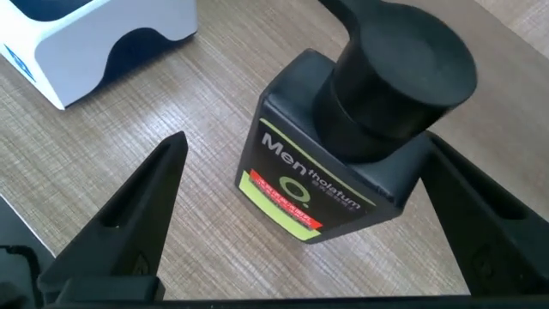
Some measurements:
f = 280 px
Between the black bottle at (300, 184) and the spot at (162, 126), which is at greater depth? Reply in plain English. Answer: My answer is the spot at (162, 126).
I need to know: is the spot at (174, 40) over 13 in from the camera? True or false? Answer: False.
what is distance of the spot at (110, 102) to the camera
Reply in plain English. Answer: 7.3 in or so.
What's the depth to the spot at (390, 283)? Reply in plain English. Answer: Its depth is about 7.4 in.
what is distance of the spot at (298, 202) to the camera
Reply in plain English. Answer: 5.3 in, roughly.
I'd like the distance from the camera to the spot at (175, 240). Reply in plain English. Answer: Estimated at 6.5 in.
